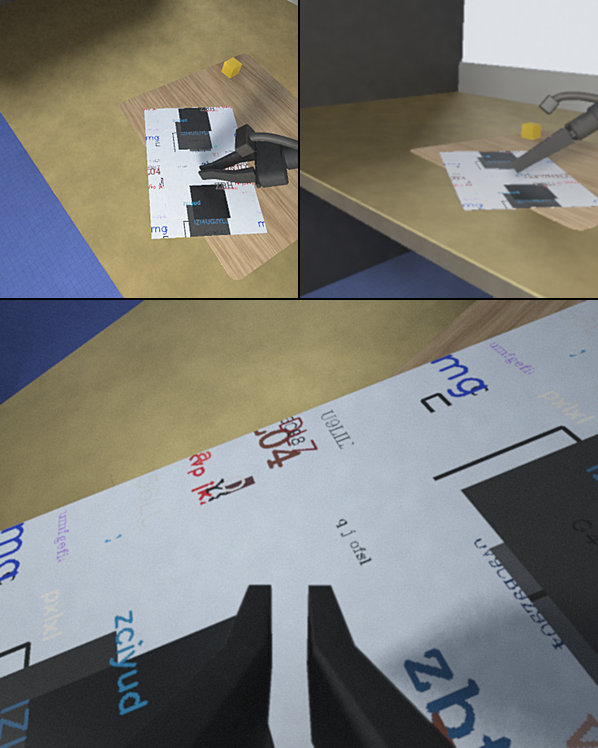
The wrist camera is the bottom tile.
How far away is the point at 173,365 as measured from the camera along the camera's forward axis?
22.9 centimetres

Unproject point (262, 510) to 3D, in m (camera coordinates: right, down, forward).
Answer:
(-0.013, -0.005, 0.153)

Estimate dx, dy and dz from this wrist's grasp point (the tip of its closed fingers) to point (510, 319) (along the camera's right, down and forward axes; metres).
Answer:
(0.099, -0.118, 0.091)

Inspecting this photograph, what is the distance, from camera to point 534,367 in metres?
0.168

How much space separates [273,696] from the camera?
0.370 feet

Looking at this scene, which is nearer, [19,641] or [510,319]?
[19,641]

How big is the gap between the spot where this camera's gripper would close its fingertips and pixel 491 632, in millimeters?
55

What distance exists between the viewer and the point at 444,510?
0.447ft

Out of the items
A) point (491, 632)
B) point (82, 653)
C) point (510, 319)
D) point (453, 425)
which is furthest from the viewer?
point (510, 319)

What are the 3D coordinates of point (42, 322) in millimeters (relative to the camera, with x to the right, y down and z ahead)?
(-1196, -940, 1945)

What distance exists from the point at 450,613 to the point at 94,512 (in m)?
0.140

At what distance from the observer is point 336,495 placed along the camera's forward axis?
0.150 metres

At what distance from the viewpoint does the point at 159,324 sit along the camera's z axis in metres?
0.262

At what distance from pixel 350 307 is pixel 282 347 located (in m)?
0.046

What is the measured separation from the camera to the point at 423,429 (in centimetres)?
16.0

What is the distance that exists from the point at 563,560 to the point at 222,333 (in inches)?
8.21

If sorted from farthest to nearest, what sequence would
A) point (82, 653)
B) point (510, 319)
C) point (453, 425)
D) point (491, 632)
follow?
point (510, 319), point (453, 425), point (82, 653), point (491, 632)

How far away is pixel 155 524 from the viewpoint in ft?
0.524

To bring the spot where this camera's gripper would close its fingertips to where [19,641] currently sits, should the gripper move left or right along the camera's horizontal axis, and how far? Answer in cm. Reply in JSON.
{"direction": "left", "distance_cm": 9.2}

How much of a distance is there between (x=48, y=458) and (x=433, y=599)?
187mm

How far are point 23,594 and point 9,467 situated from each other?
85 mm

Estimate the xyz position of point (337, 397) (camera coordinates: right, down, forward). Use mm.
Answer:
(17, -56, 184)

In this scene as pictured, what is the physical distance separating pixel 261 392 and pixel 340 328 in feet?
0.192

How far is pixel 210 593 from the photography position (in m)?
0.136

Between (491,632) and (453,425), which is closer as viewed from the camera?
(491,632)

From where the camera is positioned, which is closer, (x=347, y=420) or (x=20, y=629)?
(x=20, y=629)
